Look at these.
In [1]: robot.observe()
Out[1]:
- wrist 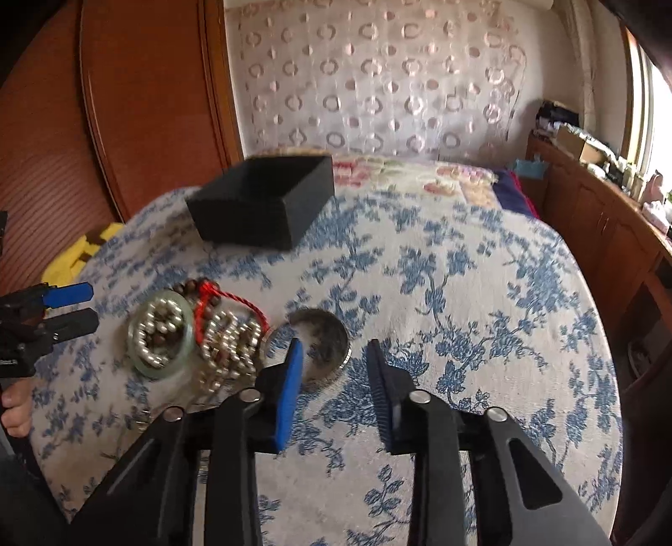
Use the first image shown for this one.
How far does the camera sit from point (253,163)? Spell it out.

Three hundred twenty-one millimetres

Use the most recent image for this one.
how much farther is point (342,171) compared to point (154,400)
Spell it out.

One thousand thirteen millimetres

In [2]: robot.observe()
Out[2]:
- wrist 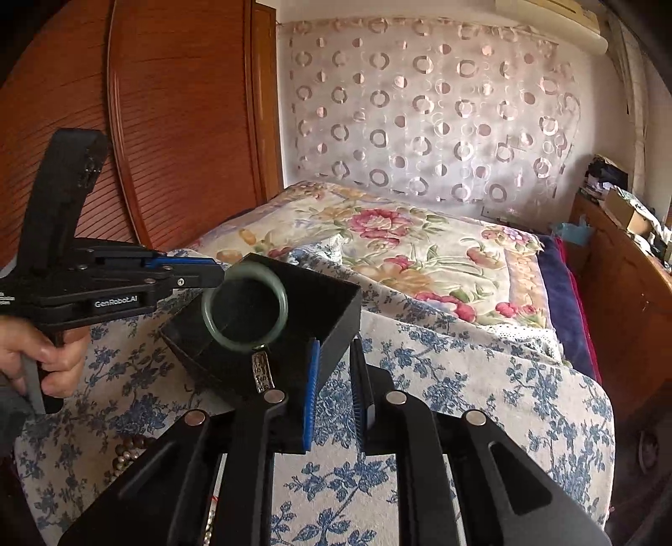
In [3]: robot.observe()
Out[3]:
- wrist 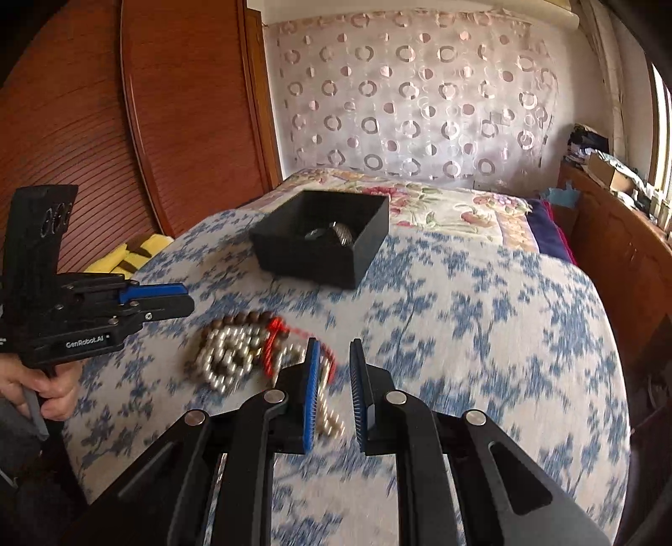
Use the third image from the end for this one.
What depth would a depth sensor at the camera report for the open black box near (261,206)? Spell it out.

Two hundred seventeen millimetres

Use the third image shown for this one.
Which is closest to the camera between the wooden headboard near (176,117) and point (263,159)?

The wooden headboard near (176,117)

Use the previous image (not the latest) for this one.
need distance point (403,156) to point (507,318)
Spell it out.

One thousand five hundred forty-two millimetres

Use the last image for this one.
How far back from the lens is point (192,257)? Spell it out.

Three hundred sixty-four millimetres

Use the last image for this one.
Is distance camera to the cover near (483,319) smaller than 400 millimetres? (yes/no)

Yes

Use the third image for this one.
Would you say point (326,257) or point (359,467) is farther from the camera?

Point (326,257)

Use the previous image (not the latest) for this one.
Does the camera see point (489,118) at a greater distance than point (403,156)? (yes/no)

No

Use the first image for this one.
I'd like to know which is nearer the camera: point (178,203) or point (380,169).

Point (178,203)

